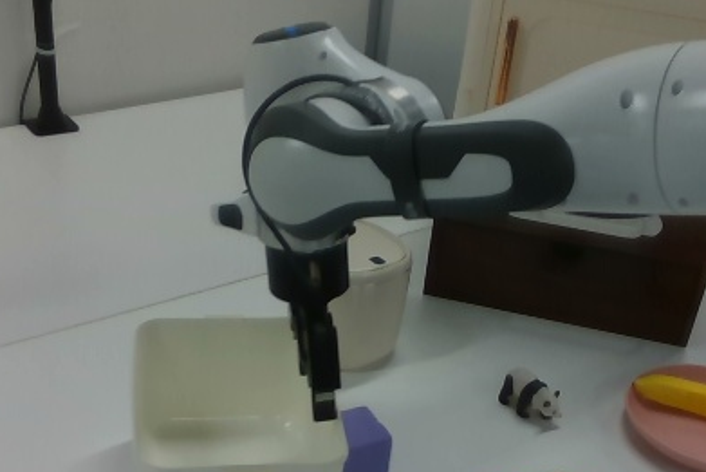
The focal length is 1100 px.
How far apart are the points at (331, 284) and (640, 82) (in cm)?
36.6
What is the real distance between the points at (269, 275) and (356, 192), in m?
0.23
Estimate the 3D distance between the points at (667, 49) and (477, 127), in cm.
12.7
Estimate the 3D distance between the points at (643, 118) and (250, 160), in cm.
28.4
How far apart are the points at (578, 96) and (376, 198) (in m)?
0.15
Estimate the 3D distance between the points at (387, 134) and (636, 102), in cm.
16.5
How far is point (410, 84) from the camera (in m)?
0.86
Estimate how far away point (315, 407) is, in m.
1.01
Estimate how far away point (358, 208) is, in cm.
77.5
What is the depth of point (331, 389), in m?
0.97
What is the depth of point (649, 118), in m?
0.67
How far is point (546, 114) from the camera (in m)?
0.70
